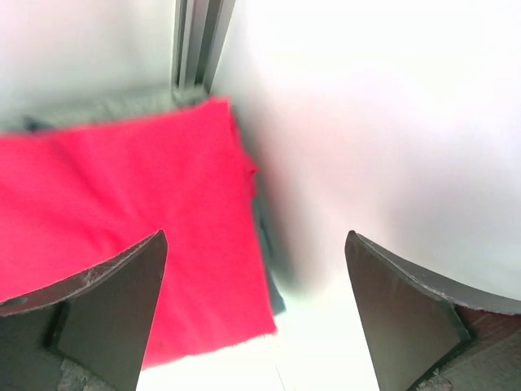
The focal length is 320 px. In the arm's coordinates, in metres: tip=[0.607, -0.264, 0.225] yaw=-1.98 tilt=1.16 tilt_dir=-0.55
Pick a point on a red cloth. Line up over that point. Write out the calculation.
Red cloth: pixel (85, 193)
Where the gripper would land: (214, 258)
Error right in the picture ≈ -0.098 m
Error up in the picture ≈ 0.047 m
Picture right, in the arm's axes = (cos(yaw), sin(yaw)) = (cos(-1.98), sin(-1.98)) = (-0.398, -0.917)
Picture up, in the arm's axes = (-sin(yaw), cos(yaw)) = (0.917, -0.398)
Move = error right × picture right + error up × picture up = -0.098 × (-0.398, -0.917) + 0.047 × (0.917, -0.398) = (0.082, 0.071) m
New position = tip + move = (0.607, -0.264) + (0.082, 0.071) = (0.689, -0.193) m
Length of the move = √(0.082² + 0.071²) = 0.108 m
Lined up to begin with (within 0.02 m)? 0.108 ≥ 0.02, so no
